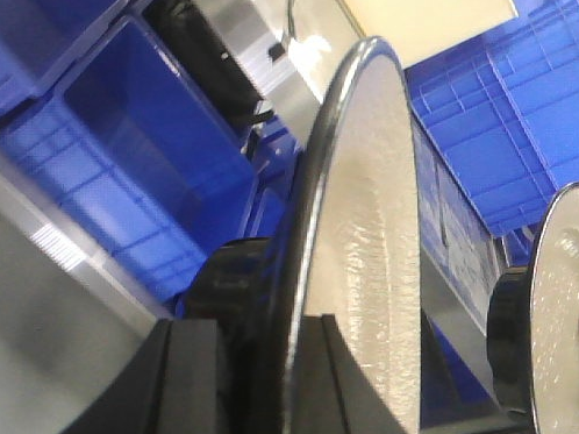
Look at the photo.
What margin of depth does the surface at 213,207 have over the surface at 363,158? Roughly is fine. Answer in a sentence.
The depth offset of the surface at 213,207 relative to the surface at 363,158 is 0.93 meters.
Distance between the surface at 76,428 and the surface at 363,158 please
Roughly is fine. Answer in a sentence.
distance from the surface at 76,428 to the surface at 363,158 is roughly 0.15 meters
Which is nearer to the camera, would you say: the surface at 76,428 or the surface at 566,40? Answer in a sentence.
In the comparison between the surface at 76,428 and the surface at 566,40, the closer to the camera is the surface at 76,428.
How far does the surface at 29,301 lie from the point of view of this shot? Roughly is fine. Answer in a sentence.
Looking through the camera, the surface at 29,301 is about 1.27 meters away.
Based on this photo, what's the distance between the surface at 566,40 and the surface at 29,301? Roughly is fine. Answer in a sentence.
The actual distance between the surface at 566,40 and the surface at 29,301 is close to 1.20 meters.
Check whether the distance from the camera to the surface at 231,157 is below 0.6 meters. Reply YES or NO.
NO.
